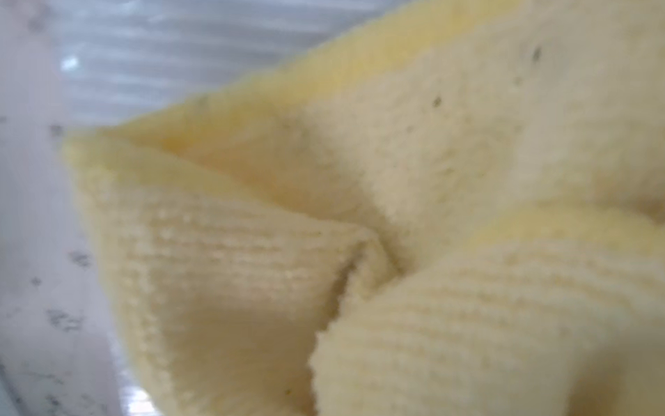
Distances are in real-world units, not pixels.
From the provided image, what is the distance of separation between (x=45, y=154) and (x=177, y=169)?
0.067 m

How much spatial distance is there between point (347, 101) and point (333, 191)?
0.042ft

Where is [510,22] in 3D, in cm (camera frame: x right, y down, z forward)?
(2.3, -2.2, 6.0)

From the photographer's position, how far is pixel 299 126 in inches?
2.93

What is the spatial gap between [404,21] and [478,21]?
0.41 inches

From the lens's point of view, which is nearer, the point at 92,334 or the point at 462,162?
the point at 462,162

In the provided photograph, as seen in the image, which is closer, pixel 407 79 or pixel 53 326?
pixel 407 79

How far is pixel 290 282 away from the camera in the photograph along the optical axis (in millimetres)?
73

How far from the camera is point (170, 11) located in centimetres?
9.4

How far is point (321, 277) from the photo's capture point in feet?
0.240

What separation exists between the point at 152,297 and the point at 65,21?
0.208 ft

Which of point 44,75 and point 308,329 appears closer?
point 308,329

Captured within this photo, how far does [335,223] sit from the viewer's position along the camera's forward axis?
0.073 meters

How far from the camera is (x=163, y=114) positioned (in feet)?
0.254

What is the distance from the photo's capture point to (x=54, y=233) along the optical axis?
0.131 meters

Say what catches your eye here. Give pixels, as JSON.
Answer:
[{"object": "cloth", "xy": [542, 293]}]

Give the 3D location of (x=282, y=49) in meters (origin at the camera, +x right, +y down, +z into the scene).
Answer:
(-0.007, -0.023, 0.084)

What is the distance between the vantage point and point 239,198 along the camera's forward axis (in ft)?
0.234
